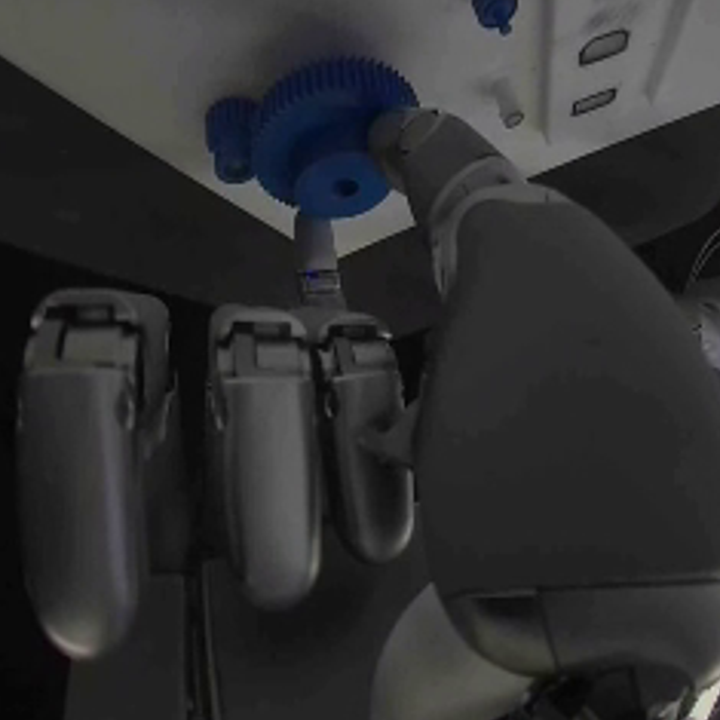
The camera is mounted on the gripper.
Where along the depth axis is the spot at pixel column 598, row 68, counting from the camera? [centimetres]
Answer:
14.1 cm
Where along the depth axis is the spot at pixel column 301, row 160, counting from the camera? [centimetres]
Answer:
13.5 cm
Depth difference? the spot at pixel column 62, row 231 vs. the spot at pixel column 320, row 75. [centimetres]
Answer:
6.9 cm
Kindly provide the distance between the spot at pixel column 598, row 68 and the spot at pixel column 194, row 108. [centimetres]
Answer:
17.1 cm
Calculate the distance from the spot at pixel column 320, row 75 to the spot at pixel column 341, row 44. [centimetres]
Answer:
1.6 cm
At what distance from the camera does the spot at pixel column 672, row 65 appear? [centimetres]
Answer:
14.1 cm
